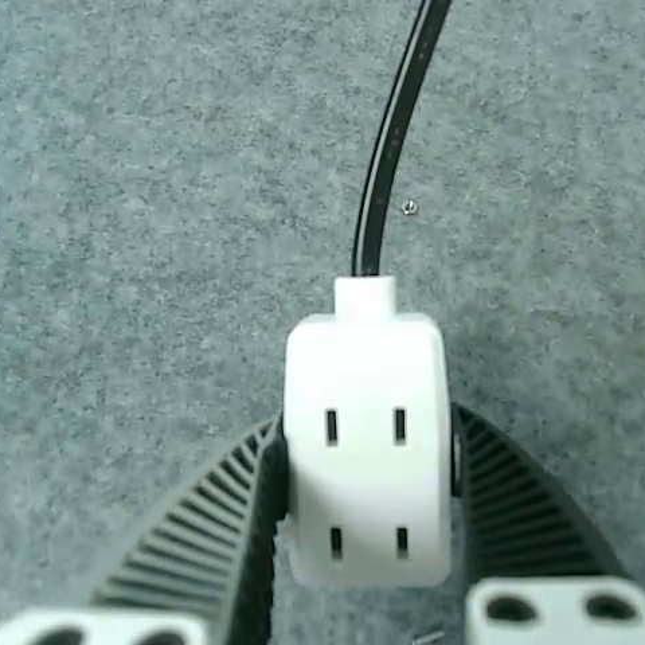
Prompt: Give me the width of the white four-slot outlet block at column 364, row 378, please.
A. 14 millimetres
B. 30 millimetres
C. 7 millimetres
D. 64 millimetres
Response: B.

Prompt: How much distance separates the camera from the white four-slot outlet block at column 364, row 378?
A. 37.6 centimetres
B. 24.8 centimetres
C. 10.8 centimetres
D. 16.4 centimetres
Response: C.

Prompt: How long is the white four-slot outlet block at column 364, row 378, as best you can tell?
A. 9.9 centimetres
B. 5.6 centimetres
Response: B.

